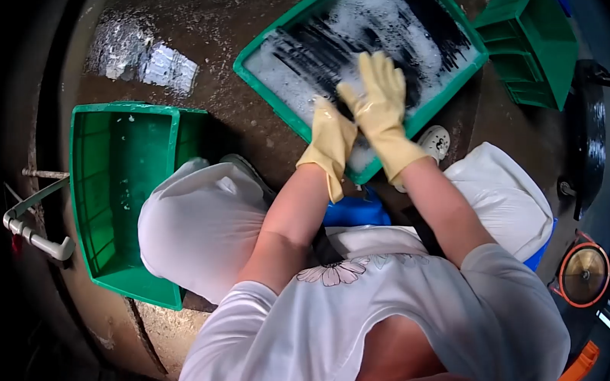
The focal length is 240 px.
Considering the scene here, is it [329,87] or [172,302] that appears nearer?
[329,87]

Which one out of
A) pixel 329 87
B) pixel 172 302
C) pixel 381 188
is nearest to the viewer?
pixel 329 87

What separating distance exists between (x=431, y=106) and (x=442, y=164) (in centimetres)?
32.6

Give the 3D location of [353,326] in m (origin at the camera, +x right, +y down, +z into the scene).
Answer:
(0.040, 0.121, 0.181)

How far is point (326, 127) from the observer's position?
1.299 ft

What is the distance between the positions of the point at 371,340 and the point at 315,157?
0.266 m

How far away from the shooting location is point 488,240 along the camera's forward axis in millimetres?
261

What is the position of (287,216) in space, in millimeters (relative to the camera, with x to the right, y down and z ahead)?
(-24, 36, 325)

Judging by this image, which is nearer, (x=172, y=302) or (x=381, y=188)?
(x=172, y=302)

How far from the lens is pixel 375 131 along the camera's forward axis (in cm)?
41.0

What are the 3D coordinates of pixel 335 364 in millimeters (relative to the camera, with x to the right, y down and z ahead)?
(20, 137, 148)

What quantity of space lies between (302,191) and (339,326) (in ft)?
0.661

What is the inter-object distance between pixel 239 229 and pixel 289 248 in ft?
0.236

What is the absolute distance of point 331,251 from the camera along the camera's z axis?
0.321 metres

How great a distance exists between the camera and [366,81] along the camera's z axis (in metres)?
0.407

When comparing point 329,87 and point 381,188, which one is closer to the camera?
point 329,87

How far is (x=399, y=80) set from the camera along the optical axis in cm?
42.8

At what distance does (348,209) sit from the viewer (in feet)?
1.754

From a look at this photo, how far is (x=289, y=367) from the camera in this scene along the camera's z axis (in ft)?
0.467

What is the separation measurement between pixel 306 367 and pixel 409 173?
13.41 inches

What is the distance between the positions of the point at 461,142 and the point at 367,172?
45.6 centimetres

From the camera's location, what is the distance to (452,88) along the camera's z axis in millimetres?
434

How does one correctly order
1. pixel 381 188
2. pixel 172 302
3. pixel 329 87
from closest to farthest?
1. pixel 329 87
2. pixel 172 302
3. pixel 381 188
